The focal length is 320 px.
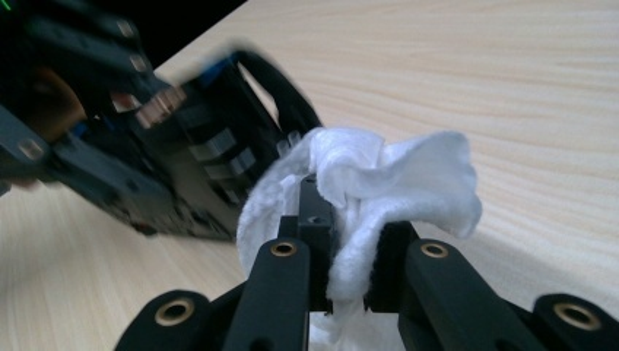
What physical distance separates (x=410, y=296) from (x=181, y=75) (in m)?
0.432

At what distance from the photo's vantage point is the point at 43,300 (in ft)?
0.736

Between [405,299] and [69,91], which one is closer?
[405,299]

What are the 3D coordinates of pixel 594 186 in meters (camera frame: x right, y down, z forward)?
(0.125, 0.005, 0.137)

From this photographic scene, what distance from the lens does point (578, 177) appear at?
0.142 metres

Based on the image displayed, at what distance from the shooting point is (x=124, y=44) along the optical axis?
0.482ft

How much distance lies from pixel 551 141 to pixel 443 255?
0.136m

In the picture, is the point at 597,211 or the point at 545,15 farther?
the point at 545,15

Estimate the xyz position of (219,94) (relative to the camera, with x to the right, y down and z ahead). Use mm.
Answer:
(-31, -28, 109)

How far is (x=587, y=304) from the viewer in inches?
2.15

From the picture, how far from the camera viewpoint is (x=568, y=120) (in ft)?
0.535

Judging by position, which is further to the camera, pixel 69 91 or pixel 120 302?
pixel 120 302

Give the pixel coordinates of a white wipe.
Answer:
(380, 182)

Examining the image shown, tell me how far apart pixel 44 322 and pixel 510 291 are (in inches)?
10.75

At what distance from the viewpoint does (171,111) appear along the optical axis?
0.324ft

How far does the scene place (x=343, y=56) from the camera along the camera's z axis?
294mm

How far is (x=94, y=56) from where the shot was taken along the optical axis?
135 mm

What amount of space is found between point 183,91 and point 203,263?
0.124 m
